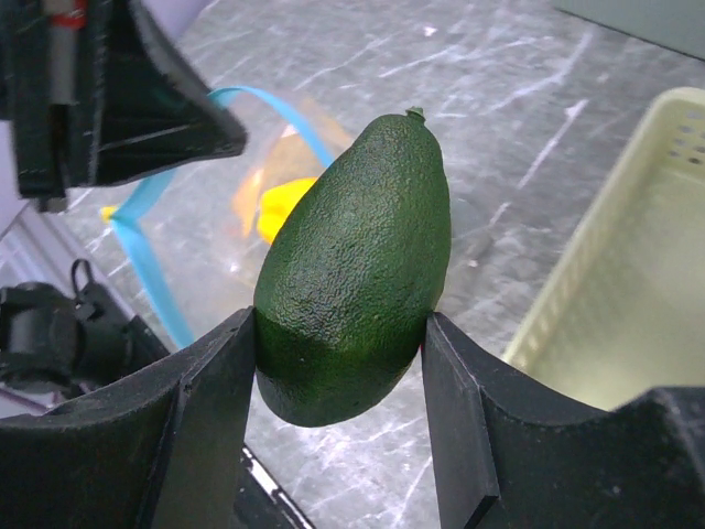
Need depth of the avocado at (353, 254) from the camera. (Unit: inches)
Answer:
Approx. 5.1 inches.
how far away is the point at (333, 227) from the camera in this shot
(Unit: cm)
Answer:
Approx. 13.3 centimetres.
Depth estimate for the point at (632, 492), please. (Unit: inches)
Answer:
Approx. 1.6 inches.
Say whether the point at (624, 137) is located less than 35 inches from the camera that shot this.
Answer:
Yes.
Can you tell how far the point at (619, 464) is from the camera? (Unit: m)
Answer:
Approx. 0.043 metres.
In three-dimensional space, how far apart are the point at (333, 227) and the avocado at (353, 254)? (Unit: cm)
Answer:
Approx. 1.0 centimetres.
